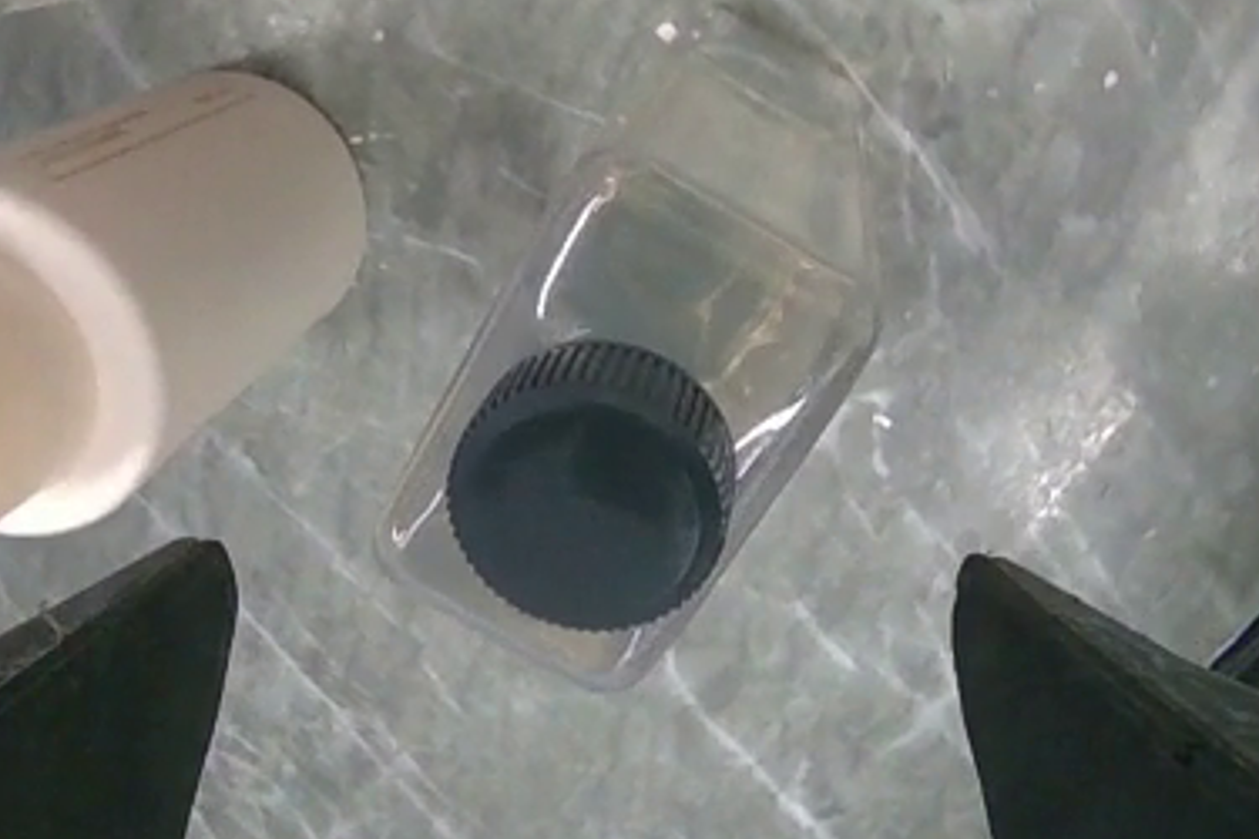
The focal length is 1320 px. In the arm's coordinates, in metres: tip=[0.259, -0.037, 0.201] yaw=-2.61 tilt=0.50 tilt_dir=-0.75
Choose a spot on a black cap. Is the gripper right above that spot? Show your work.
Black cap: at (622, 437)
Spot straight below the gripper: (626, 533)
Offset right in the image ≈ -0.001 m
Offset up in the image ≈ 0.012 m
Image right, in the arm's axes = (cos(yaw), sin(yaw)) = (cos(-2.61), sin(-2.61)) = (-0.862, -0.507)
Image up, in the arm's axes = (-sin(yaw), cos(yaw)) = (0.507, -0.862)
Move = offset right * image right + offset up * image up = -0.001 * (-0.862, -0.507) + 0.012 * (0.507, -0.862) = (0.007, -0.010) m
Target = tip + move = (0.259, -0.037) + (0.007, -0.010) = (0.266, -0.047) m
Distance to move = sqrt(0.007^2 + (-0.010)^2) = 0.012 m
Lined up (within 0.02 m)? 0.012 < 0.02, so yes
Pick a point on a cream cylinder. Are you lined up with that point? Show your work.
Cream cylinder: at (35, 337)
Spot straight below the gripper: (626, 533)
Offset right in the image ≈ -0.106 m
Offset up in the image ≈ 0.005 m
Image right, in the arm's axes = (cos(yaw), sin(yaw)) = (cos(-2.61), sin(-2.61)) = (-0.862, -0.507)
Image up, in the arm's axes = (-sin(yaw), cos(yaw)) = (0.507, -0.862)
Move = offset right * image right + offset up * image up = -0.106 * (-0.862, -0.507) + 0.005 * (0.507, -0.862) = (0.094, 0.049) m
Target = tip + move = (0.259, -0.037) + (0.094, 0.049) = (0.353, 0.012) m
Distance to move = sqrt(0.094^2 + 0.049^2) = 0.106 m
Lined up (within 0.02 m)? 0.106 >= 0.02, so no
